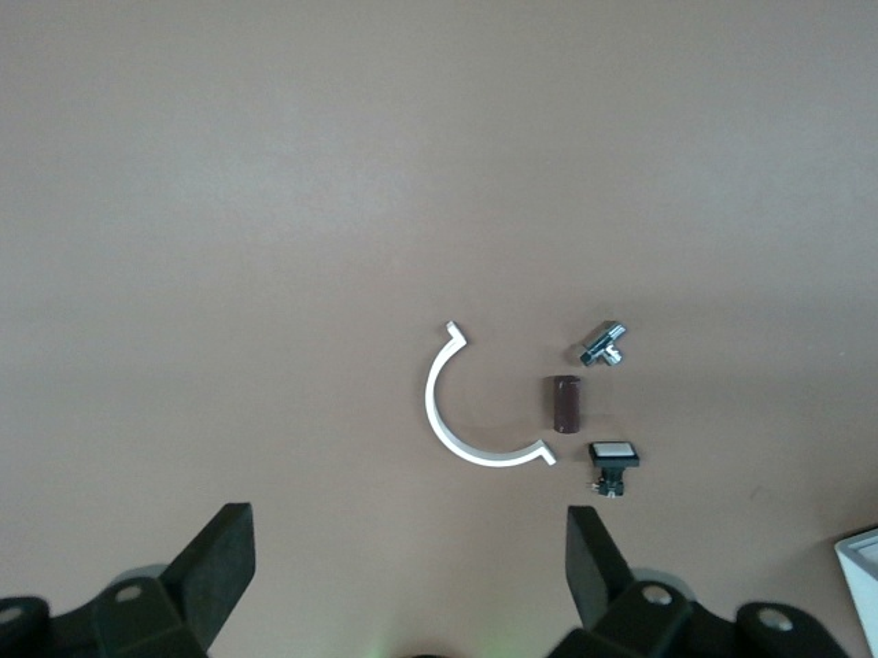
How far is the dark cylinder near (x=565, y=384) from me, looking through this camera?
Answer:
58.7 cm
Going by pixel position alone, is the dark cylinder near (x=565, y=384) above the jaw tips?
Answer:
Yes
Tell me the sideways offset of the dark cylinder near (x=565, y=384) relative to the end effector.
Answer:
Right by 14.5 cm
